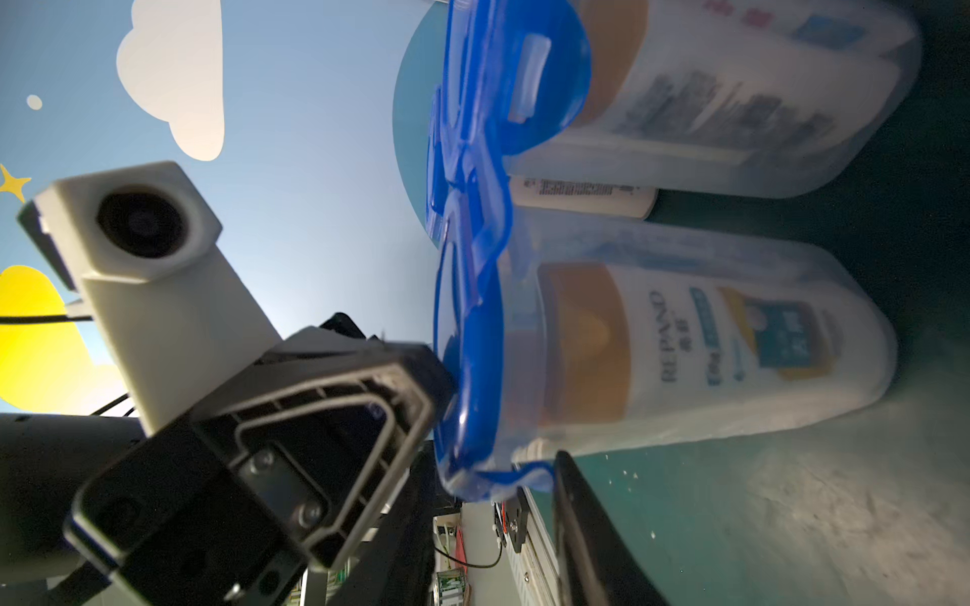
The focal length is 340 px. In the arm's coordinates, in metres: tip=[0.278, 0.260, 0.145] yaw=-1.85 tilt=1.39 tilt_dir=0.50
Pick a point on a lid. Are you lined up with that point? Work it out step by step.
Lid: pixel (513, 89)
Where the gripper would land if it went straight down: (840, 461)
Gap right in the picture ≈ 0.043 m, after correcting for the viewing angle (in raw pixels, the point is left of the landing spot)
Gap up in the picture ≈ 0.084 m
Picture right, in the arm's axes = (cos(yaw), sin(yaw)) = (cos(-1.85), sin(-1.85)) = (-0.276, -0.961)
Picture up, in the arm's axes = (-sin(yaw), cos(yaw)) = (0.961, -0.276)
Move = gap right * picture right + gap up * picture up = 0.043 * (-0.276, -0.961) + 0.084 * (0.961, -0.276) = (0.069, -0.065) m
Goal = tip + move = (0.278, 0.260) + (0.069, -0.065) = (0.347, 0.195) m
Distance to move = sqrt(0.069^2 + (-0.065)^2) = 0.095 m
Lined up (within 0.02 m)? 0.095 >= 0.02, so no
